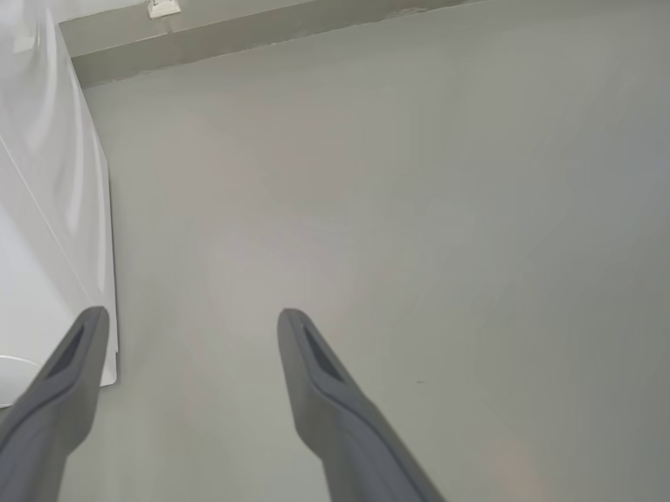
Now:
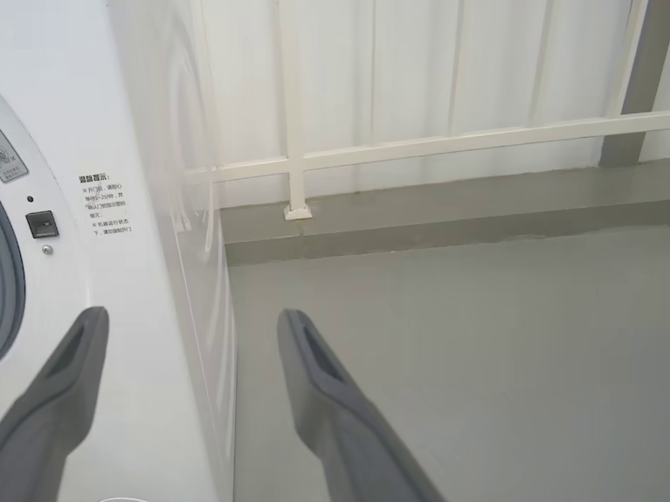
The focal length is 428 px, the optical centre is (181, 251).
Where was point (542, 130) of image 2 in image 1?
out of view
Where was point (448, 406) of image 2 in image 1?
[336, 191]
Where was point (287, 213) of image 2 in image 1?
[152, 9]
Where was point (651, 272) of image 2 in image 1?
[528, 33]
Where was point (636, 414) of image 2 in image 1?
[516, 168]
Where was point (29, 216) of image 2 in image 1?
out of view
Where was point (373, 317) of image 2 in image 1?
[255, 116]
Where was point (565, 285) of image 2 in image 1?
[447, 55]
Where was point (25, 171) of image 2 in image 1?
out of view
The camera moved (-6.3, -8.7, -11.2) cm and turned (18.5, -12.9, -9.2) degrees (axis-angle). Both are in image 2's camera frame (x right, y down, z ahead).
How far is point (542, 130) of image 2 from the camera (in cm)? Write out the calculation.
Same point in image 1: out of view, so can't triangulate
Depth by eye ≈ 93.8 cm
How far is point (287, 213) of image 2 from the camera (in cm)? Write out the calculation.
Same point in image 1: (152, 9)
Lens distortion: small
Without the rotation = (152, 9) rotated by (-18.5, 12.9, 9.2) degrees = (272, 171)
Disparity in y = 171 - 213 = -42 px
Pixels from centre = 171 - 251 = -80 px
Depth = (focal length * move down - pixels from centre * move ahead) / disparity = (428 * (-8.7) - (-80) * (-11.2)) / (-42) = (-3723.6 - 896) / (-42) = -4619.6 / (-42) = 110.0 cm
